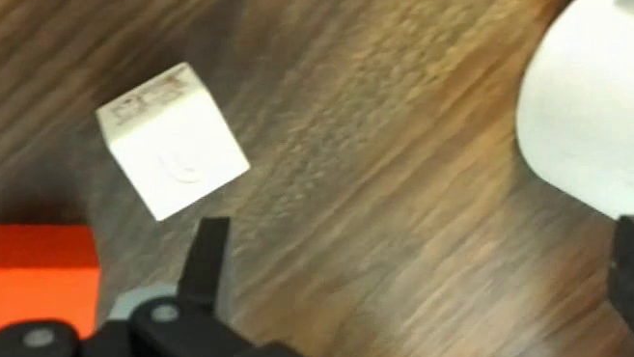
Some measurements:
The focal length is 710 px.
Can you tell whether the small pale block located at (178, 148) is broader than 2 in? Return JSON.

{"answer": false}

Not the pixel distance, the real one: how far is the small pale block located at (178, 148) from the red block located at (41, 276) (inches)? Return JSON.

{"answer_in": 2}

